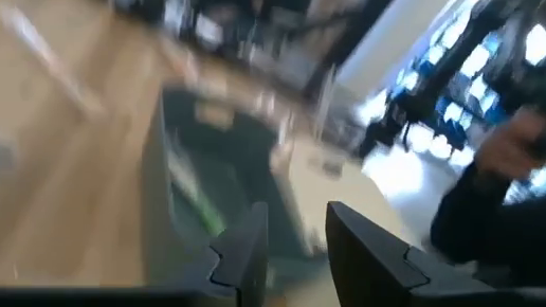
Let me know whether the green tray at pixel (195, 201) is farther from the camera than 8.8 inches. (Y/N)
Y

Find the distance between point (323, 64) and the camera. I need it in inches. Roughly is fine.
Estimated at 28 inches.

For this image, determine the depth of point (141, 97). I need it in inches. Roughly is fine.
The depth is 17 inches.

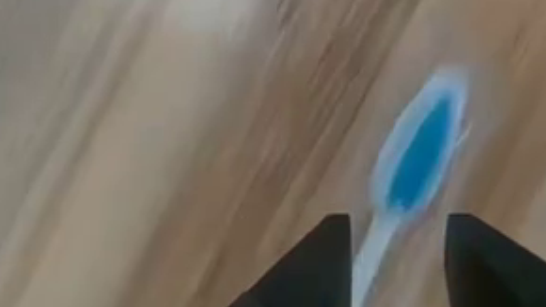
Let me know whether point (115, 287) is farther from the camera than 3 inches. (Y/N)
Y

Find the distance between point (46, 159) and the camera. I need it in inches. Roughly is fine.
Estimated at 6 inches.

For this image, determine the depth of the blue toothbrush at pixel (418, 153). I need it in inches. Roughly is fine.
The depth is 5 inches.

